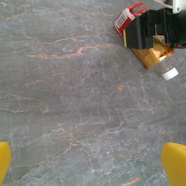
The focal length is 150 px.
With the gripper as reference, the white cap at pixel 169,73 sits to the right.
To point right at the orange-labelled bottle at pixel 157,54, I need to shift 6 inches right and 0 inches up.
